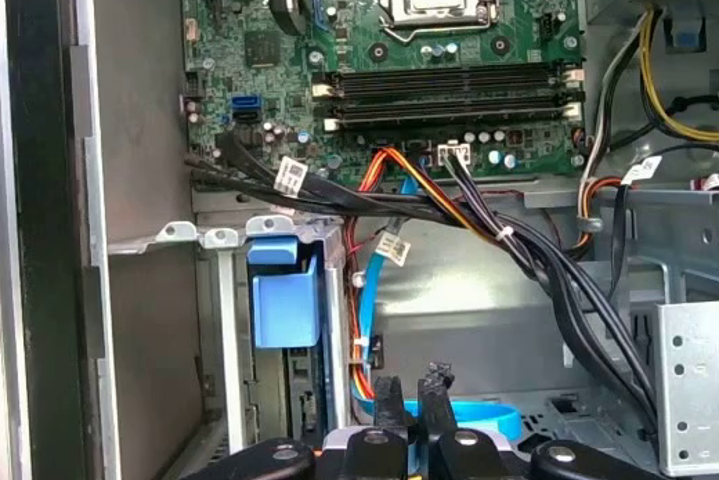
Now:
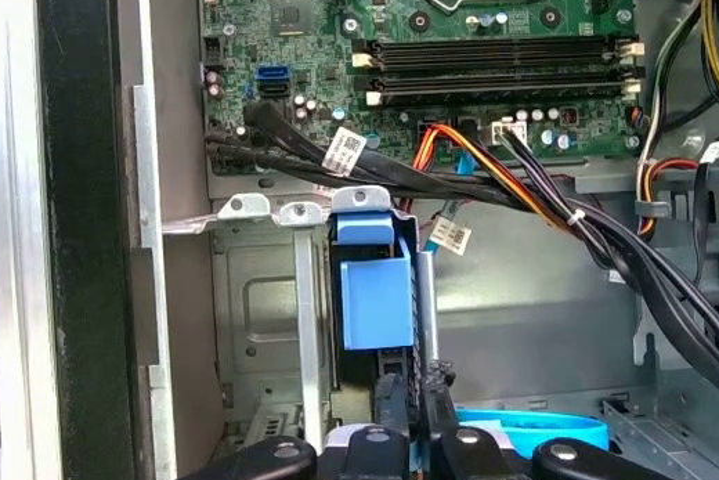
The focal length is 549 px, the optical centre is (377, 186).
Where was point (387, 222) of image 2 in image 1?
[292, 245]
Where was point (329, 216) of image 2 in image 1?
[246, 240]
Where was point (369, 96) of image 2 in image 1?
[327, 122]
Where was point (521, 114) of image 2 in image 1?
[469, 136]
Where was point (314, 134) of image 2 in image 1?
[282, 156]
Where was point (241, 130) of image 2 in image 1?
[217, 153]
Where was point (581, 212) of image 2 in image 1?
[510, 228]
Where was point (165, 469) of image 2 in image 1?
[109, 440]
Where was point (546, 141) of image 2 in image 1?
[494, 161]
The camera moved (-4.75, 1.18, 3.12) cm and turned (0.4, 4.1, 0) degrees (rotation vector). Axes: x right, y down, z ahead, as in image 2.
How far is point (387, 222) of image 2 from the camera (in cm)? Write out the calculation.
Same point in image 1: (292, 245)
Lens distortion: small
Without the rotation = (292, 245) rotated by (-0.4, -4.1, 0) degrees = (251, 250)
Disparity in x = 251 - 387 = -136 px
Pixels from centre = 251 - 377 = -126 px
Depth = (focal length × move right - pixels from centre × move ahead) / disparity = (549 × (-4.75) - (-126) × 3.12) / (-136) = (-2607.75 - (-393.12)) / (-136) = -2214.63 / (-136) = 16.3 cm
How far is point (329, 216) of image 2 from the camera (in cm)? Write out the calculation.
Same point in image 1: (246, 240)
Lens distortion: small
Without the rotation = (246, 240) rotated by (-0.4, -4.1, 0) degrees = (204, 245)
Disparity in x = 204 - 329 = -125 px
Pixels from centre = 204 - 377 = -173 px
Depth = (focal length × move right - pixels from centre × move ahead) / disparity = (549 × (-4.75) - (-173) × 3.12) / (-125) = (-2607.75 - (-539.76)) / (-125) = -2067.99 / (-125) = 16.5 cm
